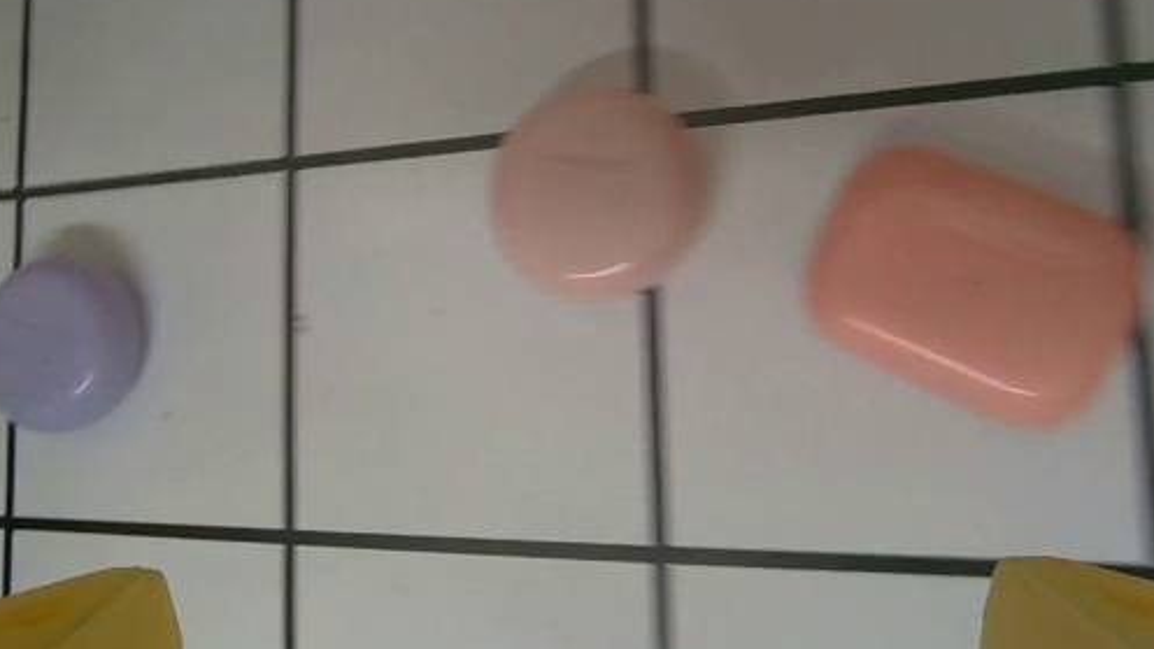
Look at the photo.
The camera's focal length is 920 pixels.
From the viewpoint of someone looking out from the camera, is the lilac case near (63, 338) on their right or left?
left
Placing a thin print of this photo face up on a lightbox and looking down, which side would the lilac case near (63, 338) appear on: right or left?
left
